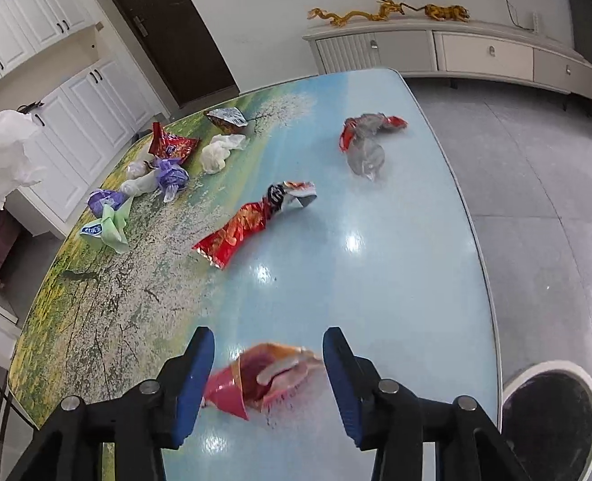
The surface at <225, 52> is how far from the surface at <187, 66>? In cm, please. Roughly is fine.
93 cm

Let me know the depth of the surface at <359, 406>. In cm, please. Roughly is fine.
7 cm

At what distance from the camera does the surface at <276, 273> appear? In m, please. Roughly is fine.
0.19 m

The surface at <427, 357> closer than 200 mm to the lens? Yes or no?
yes

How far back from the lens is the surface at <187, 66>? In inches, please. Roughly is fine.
82 in

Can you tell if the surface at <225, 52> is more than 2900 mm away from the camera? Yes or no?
no

